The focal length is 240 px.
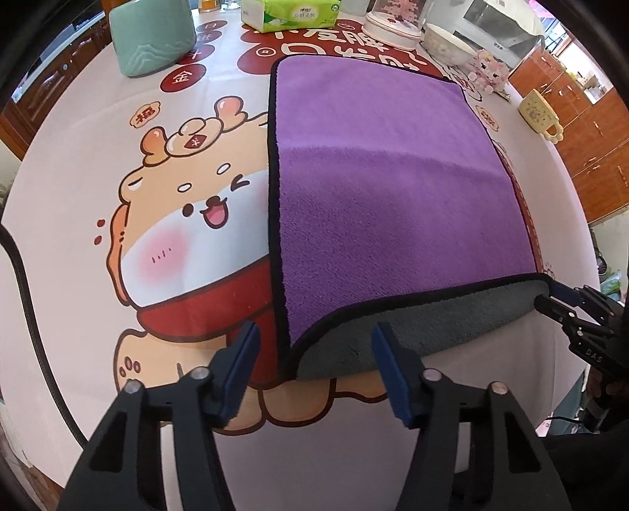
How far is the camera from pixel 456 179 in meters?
0.193

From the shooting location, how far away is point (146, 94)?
0.559 ft

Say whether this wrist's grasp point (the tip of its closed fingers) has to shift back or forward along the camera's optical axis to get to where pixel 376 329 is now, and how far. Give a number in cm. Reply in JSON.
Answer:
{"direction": "back", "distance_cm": 2.4}

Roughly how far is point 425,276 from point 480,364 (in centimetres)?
10.0

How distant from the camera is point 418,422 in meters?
0.062

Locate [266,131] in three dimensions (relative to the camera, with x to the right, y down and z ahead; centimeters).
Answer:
(-3.8, -11.1, 17.5)

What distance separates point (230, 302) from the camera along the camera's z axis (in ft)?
0.464

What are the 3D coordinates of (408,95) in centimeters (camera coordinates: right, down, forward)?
(11.2, -20.1, 21.6)

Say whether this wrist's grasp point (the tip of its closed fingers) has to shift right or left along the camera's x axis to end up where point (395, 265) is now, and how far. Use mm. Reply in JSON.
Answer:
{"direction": "right", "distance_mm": 57}

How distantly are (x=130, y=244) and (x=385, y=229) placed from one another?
184 millimetres

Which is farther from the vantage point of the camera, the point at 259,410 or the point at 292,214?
the point at 292,214

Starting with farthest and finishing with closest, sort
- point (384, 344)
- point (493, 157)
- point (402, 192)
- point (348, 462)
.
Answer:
point (493, 157) → point (402, 192) → point (348, 462) → point (384, 344)

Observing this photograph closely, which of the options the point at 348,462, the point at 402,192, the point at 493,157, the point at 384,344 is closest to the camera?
the point at 384,344

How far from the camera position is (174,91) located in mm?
176

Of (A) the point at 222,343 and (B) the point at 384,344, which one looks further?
(A) the point at 222,343

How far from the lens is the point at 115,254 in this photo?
13.3 cm

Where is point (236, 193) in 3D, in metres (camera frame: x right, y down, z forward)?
(-0.054, -0.051, 0.158)

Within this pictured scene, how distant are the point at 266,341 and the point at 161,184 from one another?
140mm

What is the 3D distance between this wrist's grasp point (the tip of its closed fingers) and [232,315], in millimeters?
50

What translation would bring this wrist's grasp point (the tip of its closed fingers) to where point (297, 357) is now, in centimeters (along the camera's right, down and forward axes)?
(-0.8, 1.4, -0.9)

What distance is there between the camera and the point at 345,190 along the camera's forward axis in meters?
0.167

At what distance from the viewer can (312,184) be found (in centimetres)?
16.4

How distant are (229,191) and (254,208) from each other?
0.077 ft

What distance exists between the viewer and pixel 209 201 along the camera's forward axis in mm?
154

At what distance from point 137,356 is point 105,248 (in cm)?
8.5

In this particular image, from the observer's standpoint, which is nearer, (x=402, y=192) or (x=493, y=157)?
(x=402, y=192)

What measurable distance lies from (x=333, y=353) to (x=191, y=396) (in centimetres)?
8.3
